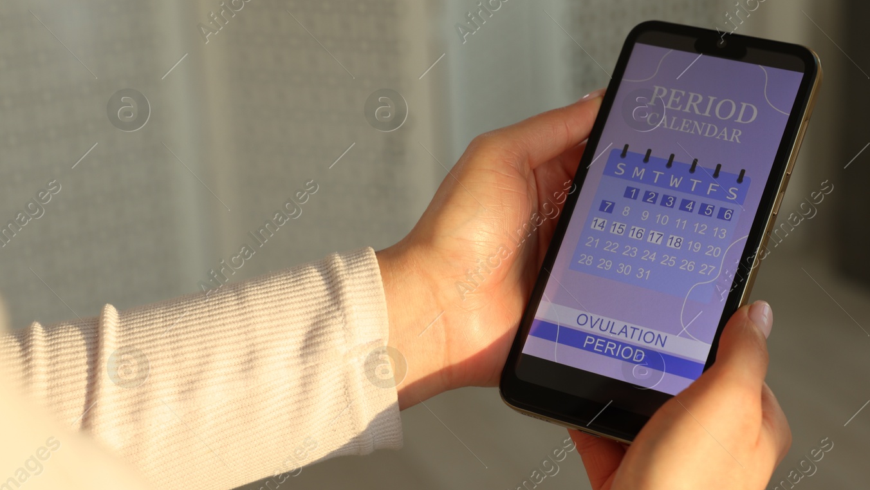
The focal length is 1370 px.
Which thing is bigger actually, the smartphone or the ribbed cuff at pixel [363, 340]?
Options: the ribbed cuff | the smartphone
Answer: the smartphone
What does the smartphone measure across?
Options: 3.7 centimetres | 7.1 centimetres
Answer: 7.1 centimetres
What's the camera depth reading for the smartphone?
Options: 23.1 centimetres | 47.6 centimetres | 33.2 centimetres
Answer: 47.6 centimetres
